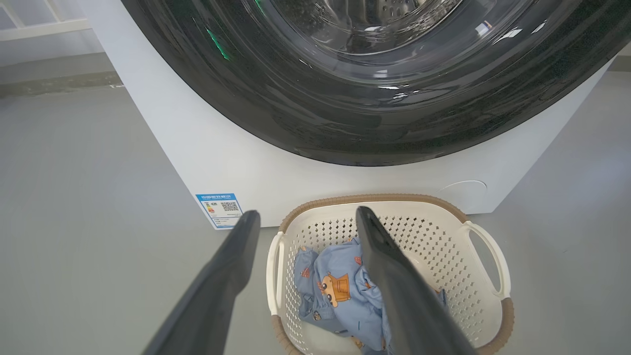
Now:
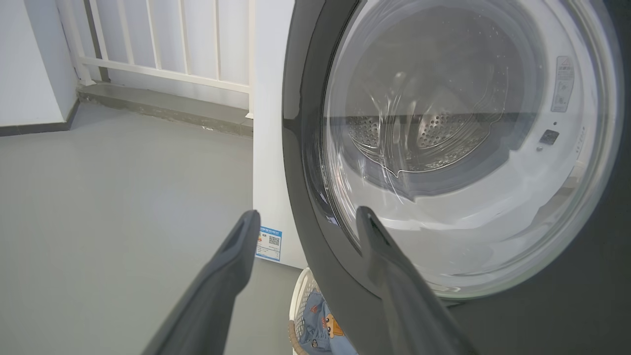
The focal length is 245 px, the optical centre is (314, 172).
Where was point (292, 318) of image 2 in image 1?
[274, 311]
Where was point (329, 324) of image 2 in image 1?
[328, 291]
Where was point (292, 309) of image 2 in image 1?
[270, 299]
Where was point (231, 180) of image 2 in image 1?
hidden
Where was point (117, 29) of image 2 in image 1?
out of view
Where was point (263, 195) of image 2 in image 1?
[185, 156]
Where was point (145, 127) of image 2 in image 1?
[41, 110]
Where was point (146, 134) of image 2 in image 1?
[44, 118]
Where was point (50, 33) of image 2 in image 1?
out of view
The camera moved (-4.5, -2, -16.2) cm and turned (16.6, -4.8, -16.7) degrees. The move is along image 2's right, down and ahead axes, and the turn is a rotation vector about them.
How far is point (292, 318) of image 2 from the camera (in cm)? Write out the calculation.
In image 1: (274, 311)
Lens distortion: small
With the camera's turn undone = (274, 311) rotated by (-16.6, 4.8, 16.7) degrees = (230, 401)
Disparity in y = 401 − 318 = 83 px
Pixels from centre = 401 − 172 = 229 px
Depth = (focal length × move down − pixels from centre × move ahead) / disparity = (245 × (-2) − 229 × (-16.2)) / 83 = (-490 − (-3709.8)) / 83 = 3219.8 / 83 = 38.8 cm
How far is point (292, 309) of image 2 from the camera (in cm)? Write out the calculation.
In image 1: (270, 299)
Lens distortion: small
With the camera's turn undone = (270, 299) rotated by (-16.6, 4.8, 16.7) degrees = (231, 383)
Disparity in y = 383 − 309 = 74 px
Pixels from centre = 383 − 172 = 211 px
Depth = (focal length × move down − pixels from centre × move ahead) / disparity = (245 × (-2) − 211 × (-16.2)) / 74 = (-490 − (-3418.2)) / 74 = 2928.2 / 74 = 39.6 cm
